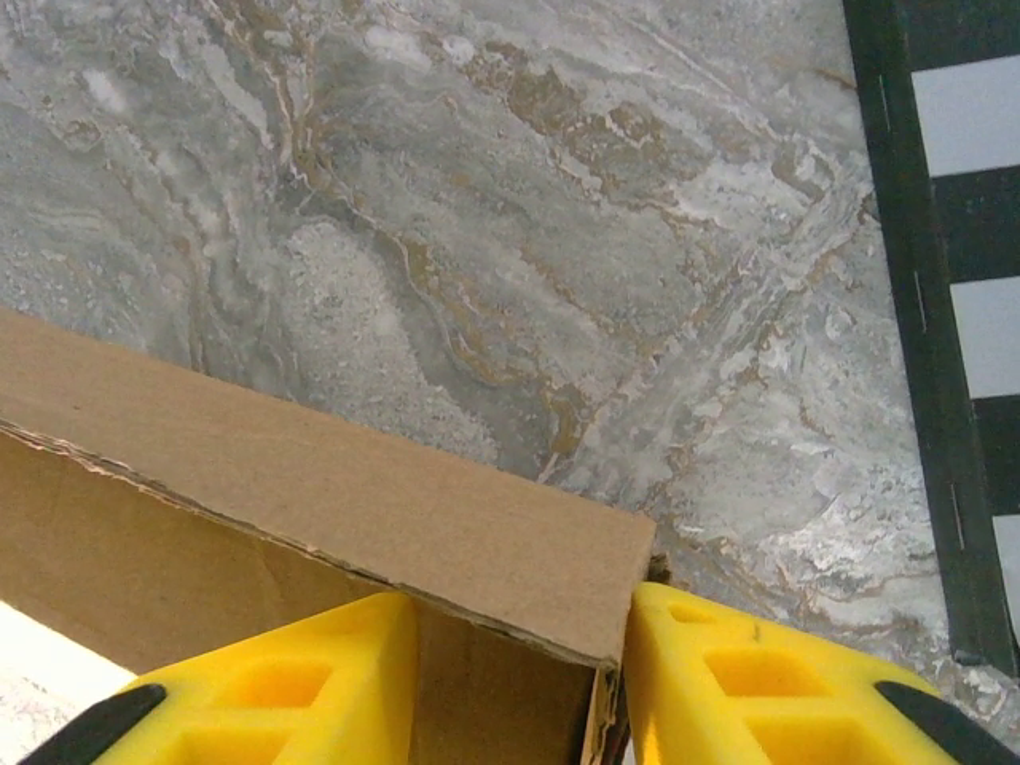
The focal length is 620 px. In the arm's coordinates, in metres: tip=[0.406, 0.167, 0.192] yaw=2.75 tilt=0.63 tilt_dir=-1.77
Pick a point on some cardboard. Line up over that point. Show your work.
Cardboard: at (266, 498)
Spot straight below the gripper: (519, 618)
Error right in the picture ~ -0.033 m
Error up in the picture ~ 0.019 m
Picture right, in the arm's axes = (cos(yaw), sin(yaw)) = (cos(2.75), sin(2.75)) = (-0.924, 0.382)
Picture up, in the arm's axes = (-sin(yaw), cos(yaw)) = (-0.382, -0.924)
Move = error right * picture right + error up * picture up = -0.033 * (-0.924, 0.382) + 0.019 * (-0.382, -0.924) = (0.023, -0.030) m
Goal = tip + move = (0.406, 0.167) + (0.023, -0.030) = (0.429, 0.137) m
Distance to move = sqrt(0.023**2 + (-0.030)**2) = 0.038 m
Lined up to begin with (within 0.02 m)? 0.038 >= 0.02, so no
